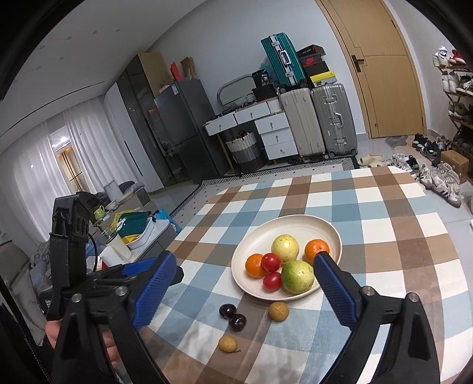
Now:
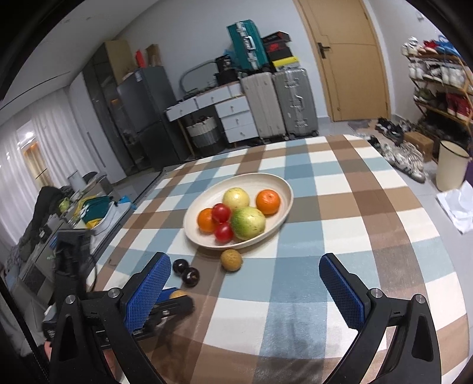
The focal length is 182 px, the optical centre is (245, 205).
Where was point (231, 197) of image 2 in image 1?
[281, 247]
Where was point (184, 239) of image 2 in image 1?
[231, 280]
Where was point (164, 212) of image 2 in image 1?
[208, 244]
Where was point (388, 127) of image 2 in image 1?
[425, 144]
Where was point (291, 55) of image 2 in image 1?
[327, 69]
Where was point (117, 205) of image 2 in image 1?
[155, 221]
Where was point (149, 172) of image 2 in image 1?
[187, 184]
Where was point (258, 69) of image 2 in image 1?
[295, 84]
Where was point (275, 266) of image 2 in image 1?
[319, 318]
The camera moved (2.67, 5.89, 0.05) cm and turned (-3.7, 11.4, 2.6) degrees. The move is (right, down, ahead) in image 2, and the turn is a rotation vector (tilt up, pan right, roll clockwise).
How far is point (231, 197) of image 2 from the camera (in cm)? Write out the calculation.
Same point in image 1: (281, 247)
Lens distortion: small
Without the rotation = (281, 247) rotated by (3.7, -11.4, -2.6) degrees = (246, 233)
Shift in y = 233 - 197 = 36 px
Pixels from centre = 233 - 205 = 28 px
Depth = (focal length * move down - pixels from centre * move ahead) / shift = (182 * 5.89 - 28 * 0.05) / 36 = (1071.98 - 1.4) / 36 = 1070.58 / 36 = 29.7 cm
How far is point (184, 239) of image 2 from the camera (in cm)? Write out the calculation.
Same point in image 1: (231, 280)
Lens distortion: too large to triangulate
Estimated depth: about 31.8 cm
